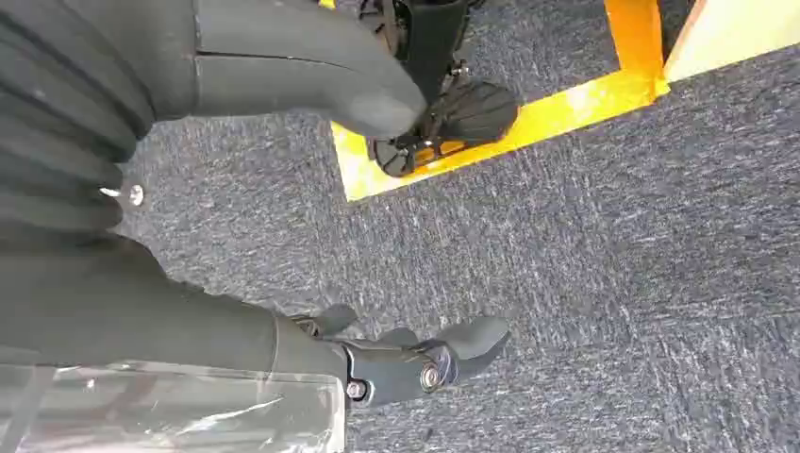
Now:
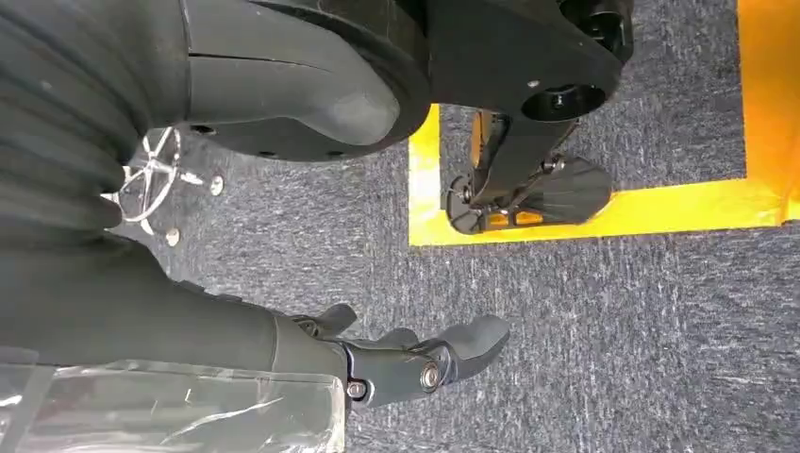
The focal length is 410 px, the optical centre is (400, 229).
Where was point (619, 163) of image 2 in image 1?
[518, 81]
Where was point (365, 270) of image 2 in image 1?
[310, 237]
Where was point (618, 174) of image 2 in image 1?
[519, 90]
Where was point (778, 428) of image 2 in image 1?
[684, 269]
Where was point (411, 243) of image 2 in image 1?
[349, 199]
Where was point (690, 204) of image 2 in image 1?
[582, 102]
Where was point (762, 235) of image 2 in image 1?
[642, 114]
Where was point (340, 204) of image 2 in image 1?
[271, 181]
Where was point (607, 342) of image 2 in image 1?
[541, 239]
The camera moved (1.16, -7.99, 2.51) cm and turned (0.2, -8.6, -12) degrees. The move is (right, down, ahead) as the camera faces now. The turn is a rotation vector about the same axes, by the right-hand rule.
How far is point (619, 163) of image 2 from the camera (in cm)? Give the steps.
Match in image 1: (518, 81)
Lens distortion: small
Without the rotation = (518, 81) rotated by (-0.2, 8.6, 12) degrees = (618, 109)
Disparity in y = 109 - 163 = -54 px
Pixels from centre = 109 - 229 = -120 px
Depth = (focal length * move down - pixels from centre * move ahead) / disparity = (410 * (-7.99) - (-120) * 2.51) / (-54) = (-3275.9 - (-301.2)) / (-54) = -2974.7 / (-54) = 55.1 cm
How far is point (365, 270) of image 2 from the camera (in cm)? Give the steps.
Match in image 1: (310, 237)
Lens distortion: small
Without the rotation = (310, 237) rotated by (-0.2, 8.6, 12) degrees = (373, 226)
Disparity in y = 226 - 270 = -44 px
Pixels from centre = 226 - 229 = -3 px
Depth = (focal length * move down - pixels from centre * move ahead) / disparity = (410 * (-7.99) - (-3) * 2.51) / (-44) = (-3275.9 - (-7.53)) / (-44) = -3268.37 / (-44) = 74.3 cm
